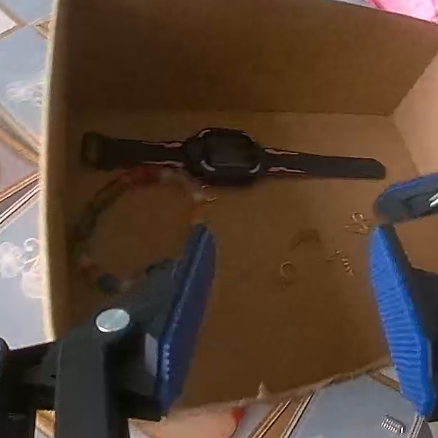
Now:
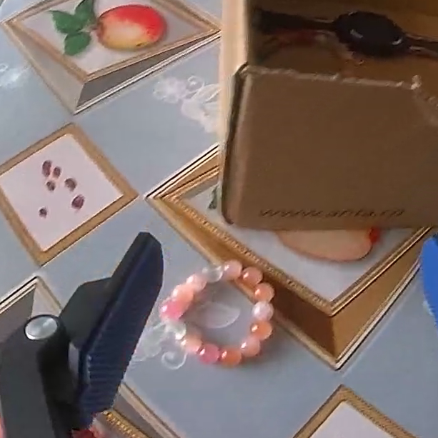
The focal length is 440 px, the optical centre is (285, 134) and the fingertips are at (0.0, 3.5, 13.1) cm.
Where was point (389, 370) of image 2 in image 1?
out of view
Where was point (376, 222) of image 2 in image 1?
[238, 407]
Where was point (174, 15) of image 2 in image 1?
[5, 147]
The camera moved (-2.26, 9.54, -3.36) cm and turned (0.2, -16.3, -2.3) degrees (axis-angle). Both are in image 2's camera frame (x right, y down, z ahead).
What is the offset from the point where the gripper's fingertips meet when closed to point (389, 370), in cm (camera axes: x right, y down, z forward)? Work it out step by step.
Same point in image 1: out of view, so can't triangulate
Depth ≈ 18.9 cm
Right of the camera ≈ 5.1 cm
Down from the camera ≈ 11.6 cm
From the fingertips = (right, down, depth) - fingertips = (5.1, 11.6, 18.9) - (0.0, 3.5, 13.1) = (5.1, 8.1, 5.8) cm
Between the fingers? no
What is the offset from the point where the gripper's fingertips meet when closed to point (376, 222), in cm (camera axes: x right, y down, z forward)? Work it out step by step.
Same point in image 1: (238, 407)
Lens distortion: too large to triangulate
Depth ≈ 22.9 cm
Right of the camera ≈ 4.9 cm
Down from the camera ≈ 4.7 cm
From the fingertips = (right, down, depth) - fingertips = (4.9, 4.7, 22.9) - (0.0, 3.5, 13.1) = (4.9, 1.2, 9.8) cm
Between the fingers? no
